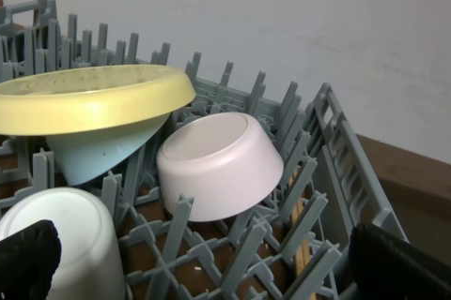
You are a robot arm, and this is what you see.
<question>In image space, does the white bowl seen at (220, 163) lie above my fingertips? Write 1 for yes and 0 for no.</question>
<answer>1</answer>
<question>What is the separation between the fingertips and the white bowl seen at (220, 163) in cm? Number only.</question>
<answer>14.3</answer>
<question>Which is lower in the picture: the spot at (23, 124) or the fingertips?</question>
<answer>the fingertips</answer>
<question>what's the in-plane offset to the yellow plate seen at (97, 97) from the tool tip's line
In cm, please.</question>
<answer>6.7 left; 0.4 up</answer>
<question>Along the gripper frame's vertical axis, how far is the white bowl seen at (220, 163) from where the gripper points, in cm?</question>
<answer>5.4 down</answer>
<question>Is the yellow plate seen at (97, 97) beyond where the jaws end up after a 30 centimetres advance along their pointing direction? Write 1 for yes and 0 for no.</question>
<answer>0</answer>
